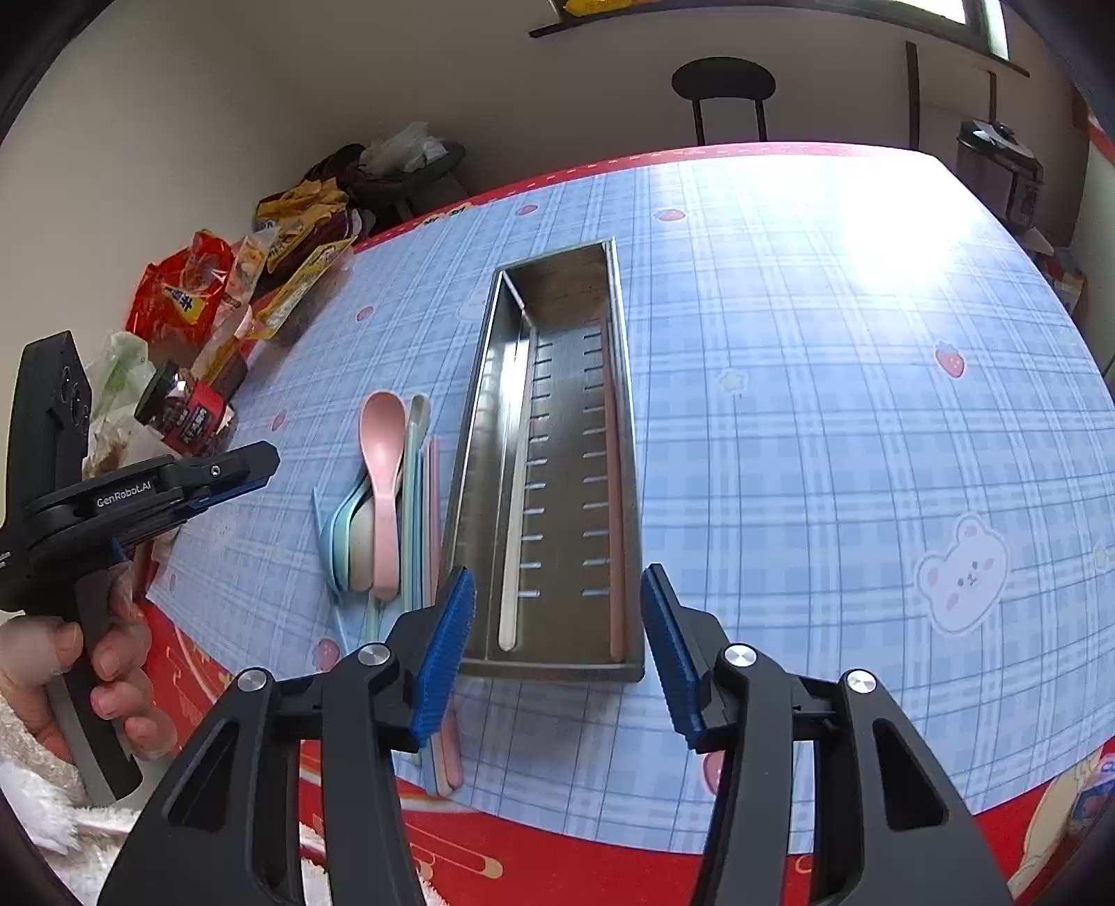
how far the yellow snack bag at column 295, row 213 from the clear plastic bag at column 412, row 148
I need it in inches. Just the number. 13.6
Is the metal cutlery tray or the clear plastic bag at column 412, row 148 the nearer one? metal cutlery tray
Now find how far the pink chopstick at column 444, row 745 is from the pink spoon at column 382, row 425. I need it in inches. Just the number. 8.5
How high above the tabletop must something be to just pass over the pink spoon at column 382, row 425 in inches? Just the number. 1.3
